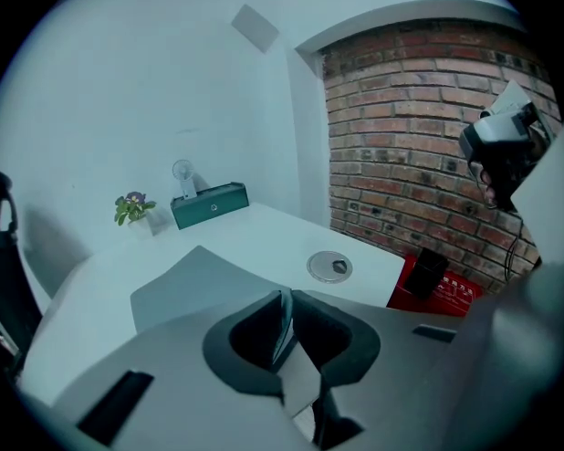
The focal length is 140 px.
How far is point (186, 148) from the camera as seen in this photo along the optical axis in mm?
391

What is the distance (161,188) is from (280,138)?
0.50 meters

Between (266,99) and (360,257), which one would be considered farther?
(266,99)

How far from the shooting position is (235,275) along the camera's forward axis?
0.586 feet

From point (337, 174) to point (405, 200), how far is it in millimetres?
320

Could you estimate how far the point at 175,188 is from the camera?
41.1cm

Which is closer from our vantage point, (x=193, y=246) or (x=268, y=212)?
(x=193, y=246)

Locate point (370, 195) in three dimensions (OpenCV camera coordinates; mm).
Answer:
(374, -126, 520)

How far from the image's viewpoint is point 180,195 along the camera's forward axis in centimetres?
42.7

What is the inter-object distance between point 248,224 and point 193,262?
164 millimetres

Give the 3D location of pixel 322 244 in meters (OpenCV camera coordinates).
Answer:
(0.073, 0.034, 0.240)

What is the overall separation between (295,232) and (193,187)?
0.37 metres

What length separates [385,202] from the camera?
475 mm

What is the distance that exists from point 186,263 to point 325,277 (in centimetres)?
22.9

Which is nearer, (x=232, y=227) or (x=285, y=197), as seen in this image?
(x=232, y=227)

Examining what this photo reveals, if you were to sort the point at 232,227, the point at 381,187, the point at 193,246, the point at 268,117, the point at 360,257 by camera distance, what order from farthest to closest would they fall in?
the point at 268,117 → the point at 381,187 → the point at 232,227 → the point at 193,246 → the point at 360,257

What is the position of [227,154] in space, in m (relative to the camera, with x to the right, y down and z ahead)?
(-0.214, -0.278, 0.487)

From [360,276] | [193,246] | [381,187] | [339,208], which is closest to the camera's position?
[360,276]

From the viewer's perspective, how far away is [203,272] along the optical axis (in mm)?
184

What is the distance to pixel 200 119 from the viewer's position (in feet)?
1.24

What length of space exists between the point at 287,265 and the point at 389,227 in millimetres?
532

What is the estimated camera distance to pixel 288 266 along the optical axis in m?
0.20

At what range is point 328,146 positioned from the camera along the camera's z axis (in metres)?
0.58
